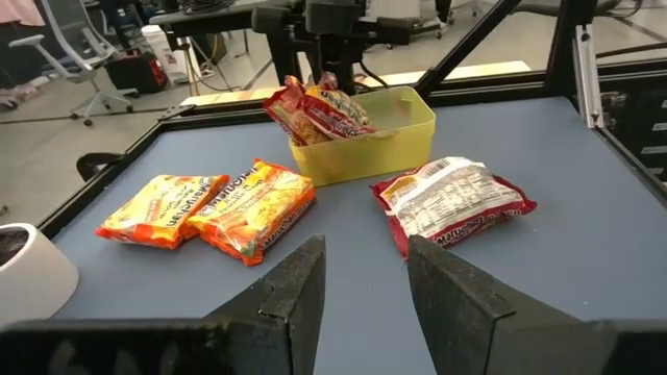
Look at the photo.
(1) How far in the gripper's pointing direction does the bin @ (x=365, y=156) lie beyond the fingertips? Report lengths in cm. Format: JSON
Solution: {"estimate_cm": 32.8}
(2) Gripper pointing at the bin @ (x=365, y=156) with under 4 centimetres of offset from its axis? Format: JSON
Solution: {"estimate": false}
